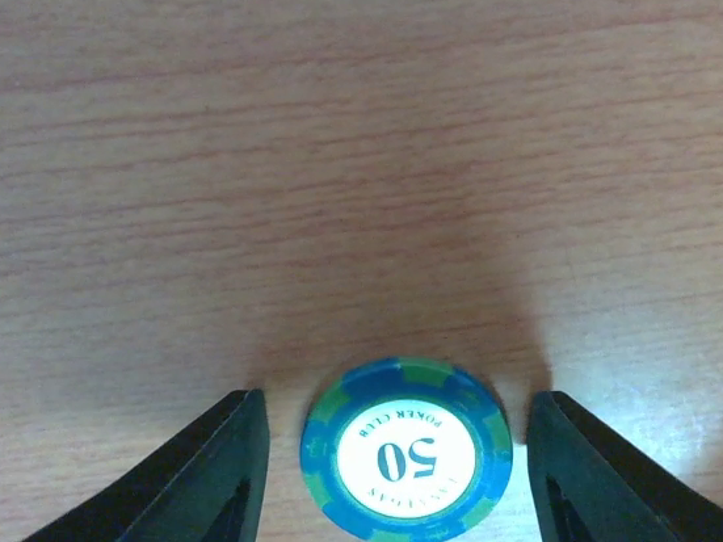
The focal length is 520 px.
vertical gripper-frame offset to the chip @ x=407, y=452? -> 3 mm down relative to the gripper axis.
